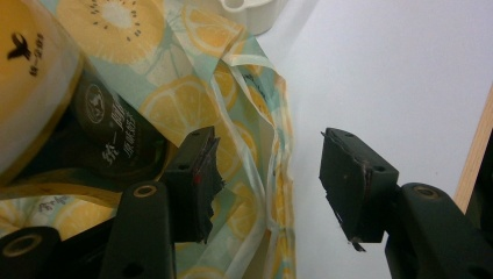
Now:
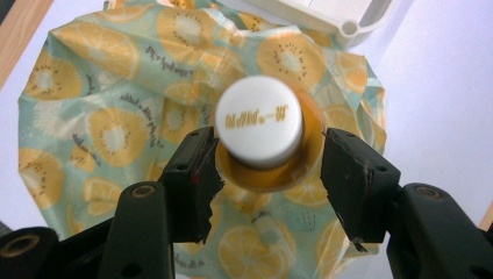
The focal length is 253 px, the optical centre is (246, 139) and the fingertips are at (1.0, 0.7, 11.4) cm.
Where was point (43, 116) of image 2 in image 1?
out of view
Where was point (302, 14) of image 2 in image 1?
out of view
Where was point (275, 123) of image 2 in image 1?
out of view
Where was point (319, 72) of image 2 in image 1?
[158, 29]
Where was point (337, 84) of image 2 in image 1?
[180, 42]
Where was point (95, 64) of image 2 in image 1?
out of view
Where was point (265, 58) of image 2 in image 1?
[72, 5]
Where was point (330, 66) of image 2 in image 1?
[172, 19]
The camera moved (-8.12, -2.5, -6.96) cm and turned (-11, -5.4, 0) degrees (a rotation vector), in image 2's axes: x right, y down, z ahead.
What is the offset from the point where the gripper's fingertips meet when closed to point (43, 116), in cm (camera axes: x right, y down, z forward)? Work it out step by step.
Same point in image 1: out of view, so can't triangulate
Depth by eye ~ 17.9 cm
Right of the camera = (x - centre x) * depth / focal length = (43 - 246) * 17.9 / 253 = -14.4 cm
Down from the camera = (y - centre y) * depth / focal length = (116 - 139) * 17.9 / 253 = -1.6 cm
Offset = (right, down, depth) - fingertips = (-14.4, -1.6, 17.9) - (1.0, 0.7, 11.4) = (-15.4, -2.3, 6.5) cm
Between the fingers? no
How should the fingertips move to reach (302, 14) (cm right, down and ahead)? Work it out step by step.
Same point in image 1: out of view, so can't triangulate
Depth by eye ~ 22.5 cm
Right of the camera = (x - centre x) * depth / focal length = (302 - 246) * 22.5 / 253 = 5.0 cm
Down from the camera = (y - centre y) * depth / focal length = (14 - 139) * 22.5 / 253 = -11.1 cm
Offset = (right, down, depth) - fingertips = (5.0, -11.1, 22.5) - (1.0, 0.7, 11.4) = (4.0, -11.8, 11.1) cm
Between the fingers? no
